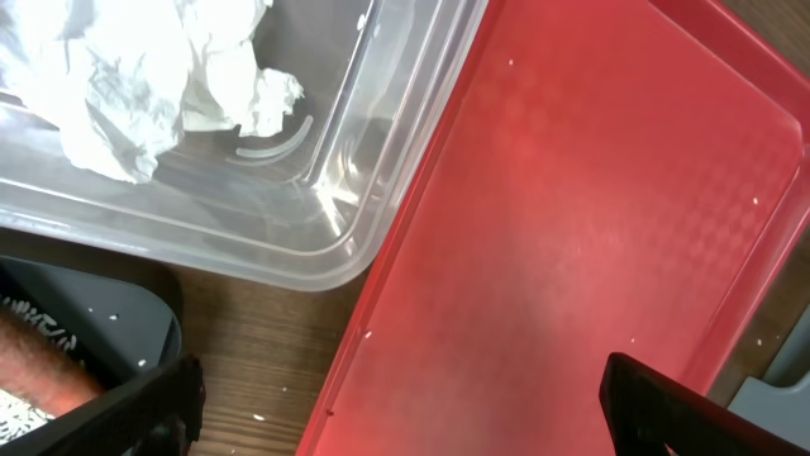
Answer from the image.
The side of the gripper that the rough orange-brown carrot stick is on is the left.
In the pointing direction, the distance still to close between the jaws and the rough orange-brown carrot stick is 63 millimeters.
